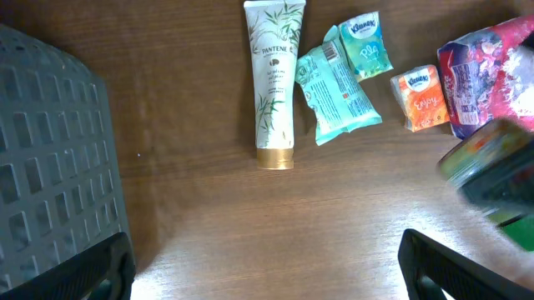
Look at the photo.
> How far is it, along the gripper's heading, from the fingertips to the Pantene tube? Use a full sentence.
Along where the gripper points, the separation between its tips and the Pantene tube is 297 millimetres.
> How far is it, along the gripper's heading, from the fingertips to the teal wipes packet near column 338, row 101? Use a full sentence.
Along where the gripper points, the separation between its tips and the teal wipes packet near column 338, row 101 is 250 millimetres.
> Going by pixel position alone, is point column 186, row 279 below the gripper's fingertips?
Yes.
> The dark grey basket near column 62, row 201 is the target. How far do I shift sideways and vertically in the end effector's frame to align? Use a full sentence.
To line the gripper up with the dark grey basket near column 62, row 201 in its own frame, it should move 185 millimetres to the left and 76 millimetres down.
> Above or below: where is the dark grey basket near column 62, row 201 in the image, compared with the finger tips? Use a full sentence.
The dark grey basket near column 62, row 201 appears above the finger tips in the image.
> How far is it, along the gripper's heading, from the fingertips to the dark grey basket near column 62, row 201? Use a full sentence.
Along where the gripper points, the separation between its tips and the dark grey basket is 126 millimetres.
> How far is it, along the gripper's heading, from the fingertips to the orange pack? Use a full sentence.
Along where the gripper points, the separation between its tips and the orange pack is 268 millimetres.
